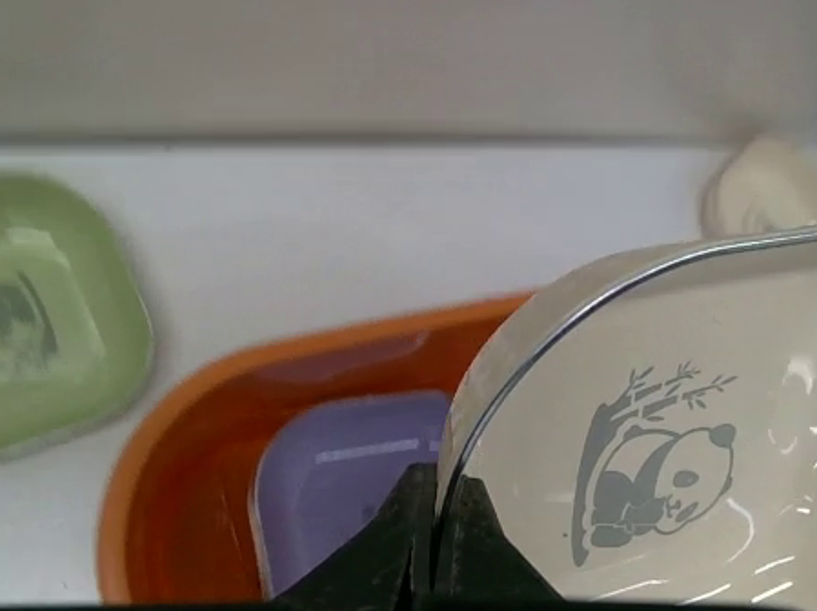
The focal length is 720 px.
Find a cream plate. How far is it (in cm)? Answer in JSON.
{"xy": [763, 419], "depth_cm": 18.7}
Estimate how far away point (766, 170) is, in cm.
62.2
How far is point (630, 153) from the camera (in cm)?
59.6
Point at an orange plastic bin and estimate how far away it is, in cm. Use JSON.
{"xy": [173, 522], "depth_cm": 36.3}
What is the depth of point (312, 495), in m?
0.358
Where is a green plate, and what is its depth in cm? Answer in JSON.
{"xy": [20, 317], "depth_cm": 37.8}
